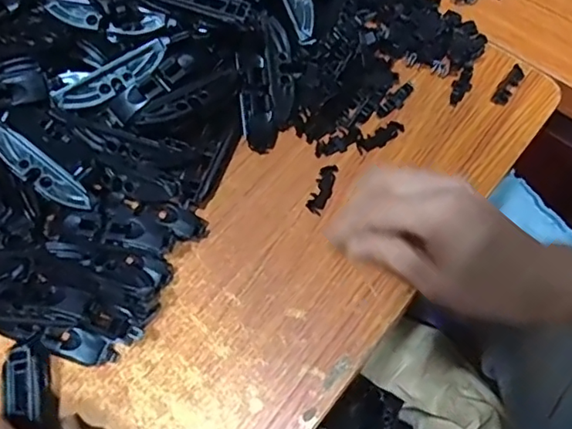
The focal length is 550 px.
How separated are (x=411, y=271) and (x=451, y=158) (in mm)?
115

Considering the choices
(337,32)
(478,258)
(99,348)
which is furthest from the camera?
(337,32)

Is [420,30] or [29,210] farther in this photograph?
[420,30]

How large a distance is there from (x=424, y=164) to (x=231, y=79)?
0.14m

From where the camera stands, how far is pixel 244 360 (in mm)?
334

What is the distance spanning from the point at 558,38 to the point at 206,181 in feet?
0.95

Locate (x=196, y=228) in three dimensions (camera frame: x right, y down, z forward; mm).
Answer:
(-57, 8, 358)

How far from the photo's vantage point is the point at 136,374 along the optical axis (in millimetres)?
336

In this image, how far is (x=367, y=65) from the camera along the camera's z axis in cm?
38.0

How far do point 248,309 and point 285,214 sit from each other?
0.07m

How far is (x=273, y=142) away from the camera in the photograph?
0.38 metres

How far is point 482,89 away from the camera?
1.284 ft

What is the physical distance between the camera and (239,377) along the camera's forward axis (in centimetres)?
33.1

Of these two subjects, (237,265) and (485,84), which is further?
(485,84)

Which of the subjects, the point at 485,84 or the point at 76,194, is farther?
the point at 485,84

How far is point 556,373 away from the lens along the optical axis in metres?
0.46

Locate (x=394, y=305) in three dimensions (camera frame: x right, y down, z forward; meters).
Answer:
(0.067, 0.056, 0.337)

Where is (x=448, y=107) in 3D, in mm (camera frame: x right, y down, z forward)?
(118, -77, 389)

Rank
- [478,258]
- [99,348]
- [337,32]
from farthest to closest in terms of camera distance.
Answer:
[337,32]
[99,348]
[478,258]

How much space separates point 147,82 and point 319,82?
116 millimetres

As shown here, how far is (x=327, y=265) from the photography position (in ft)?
1.15

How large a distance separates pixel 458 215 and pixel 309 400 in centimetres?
13.9

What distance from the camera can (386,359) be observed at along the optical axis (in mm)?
637
